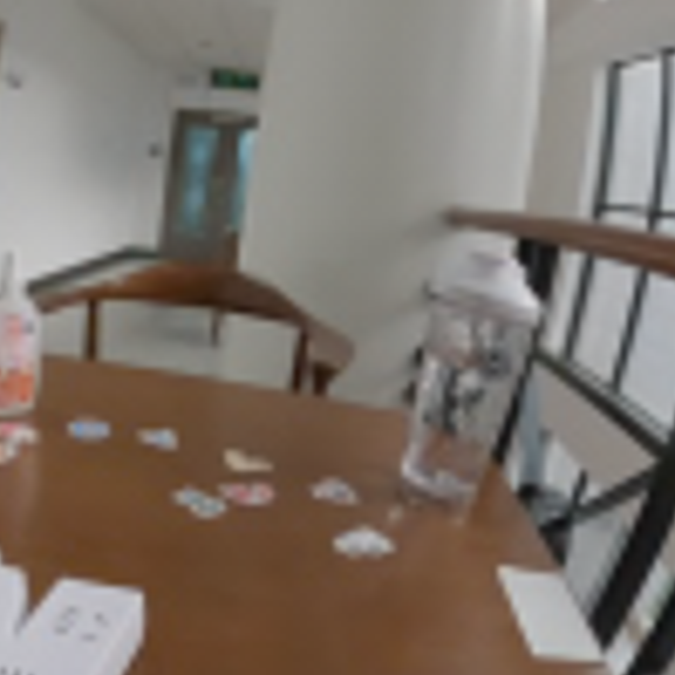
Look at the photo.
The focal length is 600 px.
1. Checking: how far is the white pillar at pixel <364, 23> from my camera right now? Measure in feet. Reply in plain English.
The image puts the white pillar at pixel <364, 23> at a depth of 4.9 feet.
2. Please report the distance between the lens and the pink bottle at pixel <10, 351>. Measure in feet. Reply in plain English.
The depth of the pink bottle at pixel <10, 351> is 1.5 feet.
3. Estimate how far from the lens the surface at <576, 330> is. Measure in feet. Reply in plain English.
The camera is separated from the surface at <576, 330> by 19.9 feet.
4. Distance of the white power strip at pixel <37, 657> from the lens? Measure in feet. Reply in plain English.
The camera sees the white power strip at pixel <37, 657> at a depth of 0.6 feet.
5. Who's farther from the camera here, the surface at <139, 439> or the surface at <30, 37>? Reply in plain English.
Depth comparison of the surface at <139, 439> and the surface at <30, 37>: the farther is the surface at <30, 37>.
